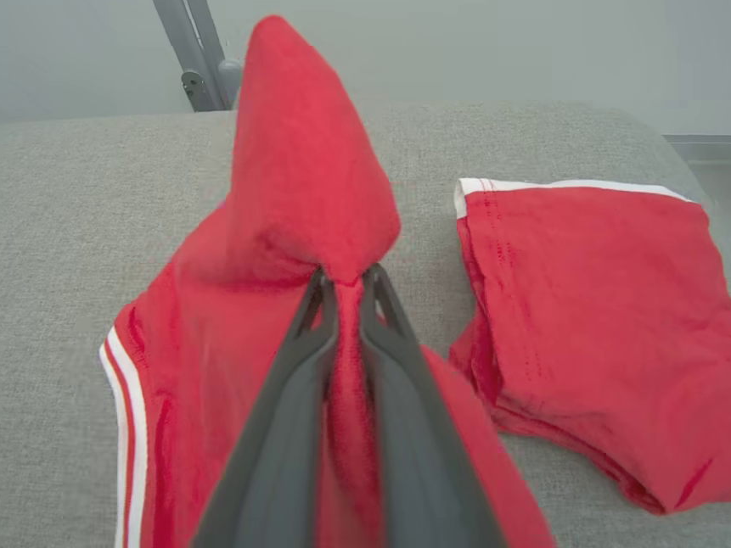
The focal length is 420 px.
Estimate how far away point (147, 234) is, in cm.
30.4
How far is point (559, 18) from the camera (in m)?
0.557
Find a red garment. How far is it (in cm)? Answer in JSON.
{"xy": [604, 355], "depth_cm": 19.3}
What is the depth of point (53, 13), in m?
0.557
